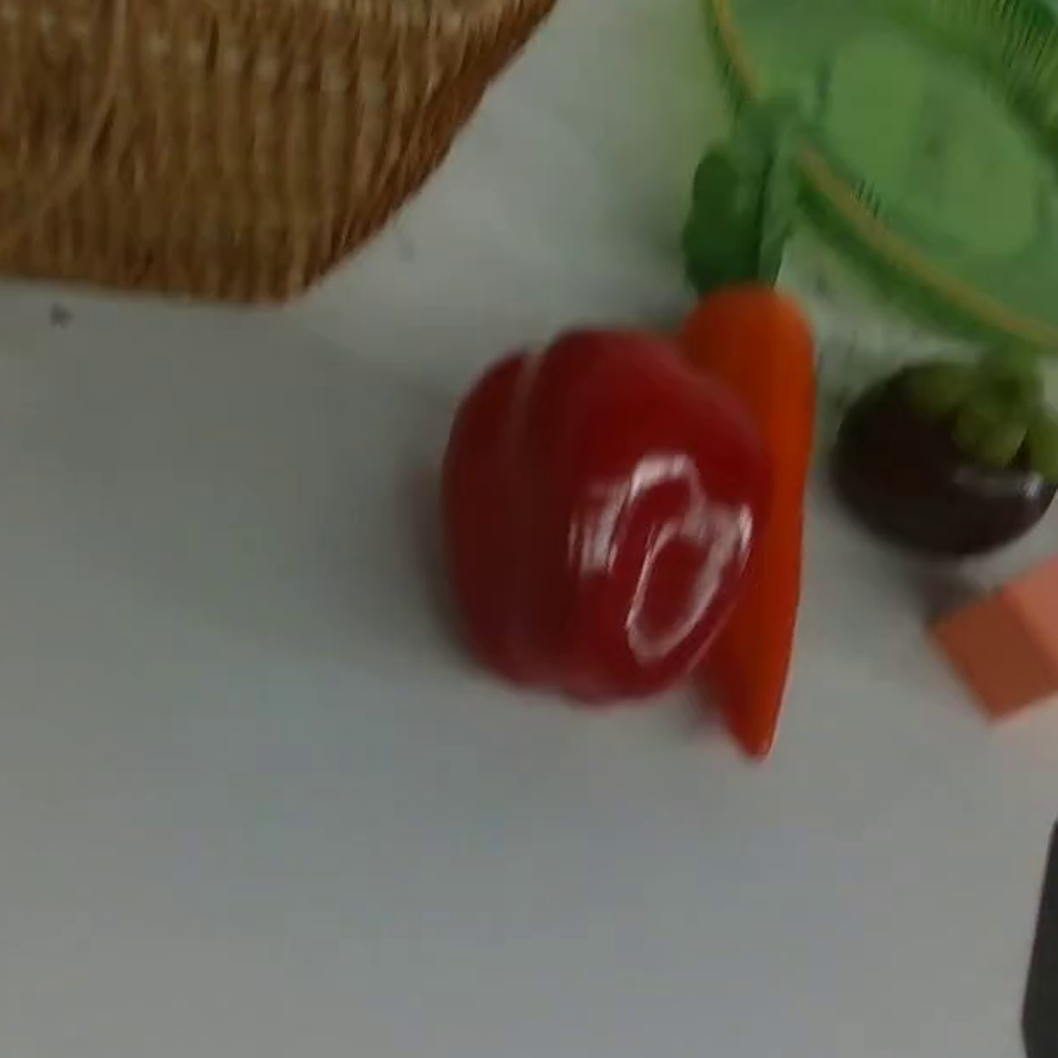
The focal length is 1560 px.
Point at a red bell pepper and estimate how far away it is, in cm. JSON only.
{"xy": [605, 472], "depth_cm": 34.7}
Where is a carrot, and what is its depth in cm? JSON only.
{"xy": [744, 339], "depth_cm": 43.3}
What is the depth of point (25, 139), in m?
0.319
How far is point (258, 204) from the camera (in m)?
0.345
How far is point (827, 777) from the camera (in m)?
0.443
